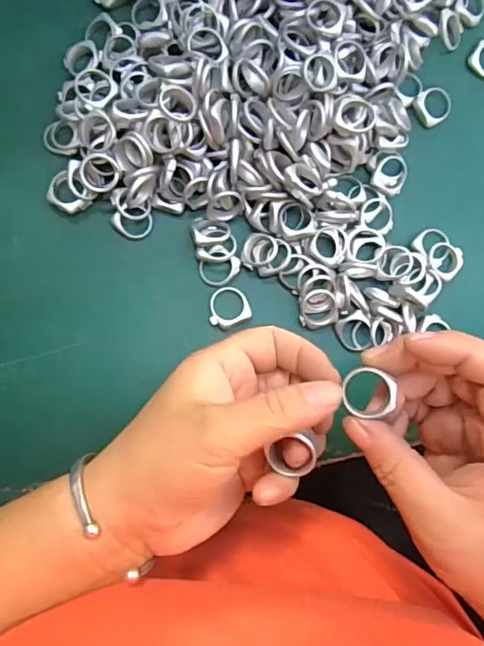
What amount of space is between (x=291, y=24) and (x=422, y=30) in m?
0.08

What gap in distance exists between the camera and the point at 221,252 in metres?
0.30

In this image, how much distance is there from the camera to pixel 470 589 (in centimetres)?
22.2

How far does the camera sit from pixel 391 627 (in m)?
0.23

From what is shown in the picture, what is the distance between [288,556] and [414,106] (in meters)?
0.27

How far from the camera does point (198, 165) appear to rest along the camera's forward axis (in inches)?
11.67

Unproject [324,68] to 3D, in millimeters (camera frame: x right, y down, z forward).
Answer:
(46, -140, 290)

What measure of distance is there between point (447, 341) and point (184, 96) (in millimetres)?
185

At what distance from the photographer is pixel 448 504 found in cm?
21.9

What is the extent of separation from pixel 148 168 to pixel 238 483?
0.17 meters

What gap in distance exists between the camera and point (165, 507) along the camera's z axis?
214 mm

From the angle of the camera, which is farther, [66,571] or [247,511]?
[247,511]

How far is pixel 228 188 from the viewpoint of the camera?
294 mm

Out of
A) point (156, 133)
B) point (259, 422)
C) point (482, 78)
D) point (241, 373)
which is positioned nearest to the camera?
point (259, 422)

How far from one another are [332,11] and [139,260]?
0.592 feet

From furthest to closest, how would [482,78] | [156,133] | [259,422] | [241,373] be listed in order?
1. [482,78]
2. [156,133]
3. [241,373]
4. [259,422]

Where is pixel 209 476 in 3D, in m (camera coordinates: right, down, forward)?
(-0.012, 0.059, 0.208)

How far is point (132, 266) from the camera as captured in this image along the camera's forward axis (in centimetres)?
31.2

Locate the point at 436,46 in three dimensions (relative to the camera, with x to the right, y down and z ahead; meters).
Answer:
(0.121, -0.172, 0.326)

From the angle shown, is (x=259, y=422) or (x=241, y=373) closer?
(x=259, y=422)

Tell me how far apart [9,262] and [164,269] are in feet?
0.29

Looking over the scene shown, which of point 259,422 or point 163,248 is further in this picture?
point 163,248

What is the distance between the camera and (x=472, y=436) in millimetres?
230
